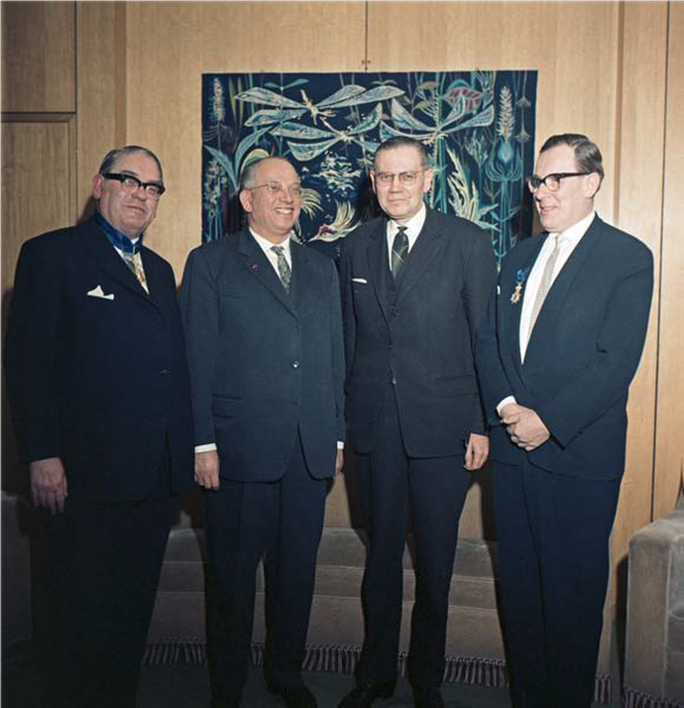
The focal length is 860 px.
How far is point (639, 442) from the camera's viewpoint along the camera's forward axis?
3959mm

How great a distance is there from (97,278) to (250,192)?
67 cm

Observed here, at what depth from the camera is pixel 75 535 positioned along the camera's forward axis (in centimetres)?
257

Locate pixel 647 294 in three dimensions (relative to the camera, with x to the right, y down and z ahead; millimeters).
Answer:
(918, -180, 2578)

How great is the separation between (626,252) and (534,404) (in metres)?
0.54

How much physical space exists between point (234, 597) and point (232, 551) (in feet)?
0.50

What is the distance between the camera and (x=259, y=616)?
3.38 metres

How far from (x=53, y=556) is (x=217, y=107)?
2401mm

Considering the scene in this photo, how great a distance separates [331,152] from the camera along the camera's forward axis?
412cm

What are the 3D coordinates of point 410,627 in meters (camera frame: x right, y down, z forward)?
(0.26, 1.03, 3.26)

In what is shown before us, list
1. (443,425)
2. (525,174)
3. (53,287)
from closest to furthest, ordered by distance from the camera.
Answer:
(53,287) < (443,425) < (525,174)

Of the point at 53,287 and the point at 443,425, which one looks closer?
the point at 53,287

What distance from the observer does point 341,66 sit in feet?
13.5

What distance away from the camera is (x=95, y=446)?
2568 millimetres

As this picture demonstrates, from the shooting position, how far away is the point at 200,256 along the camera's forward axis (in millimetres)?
2936

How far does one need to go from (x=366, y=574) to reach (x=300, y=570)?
241 millimetres

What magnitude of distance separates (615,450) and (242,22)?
108 inches

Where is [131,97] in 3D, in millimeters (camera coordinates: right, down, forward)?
(-1032, -1256, 4211)

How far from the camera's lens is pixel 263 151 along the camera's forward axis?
416 centimetres

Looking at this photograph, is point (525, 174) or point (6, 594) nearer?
point (6, 594)

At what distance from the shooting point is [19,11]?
4.11 metres

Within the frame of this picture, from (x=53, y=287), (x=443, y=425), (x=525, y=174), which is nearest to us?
(x=53, y=287)
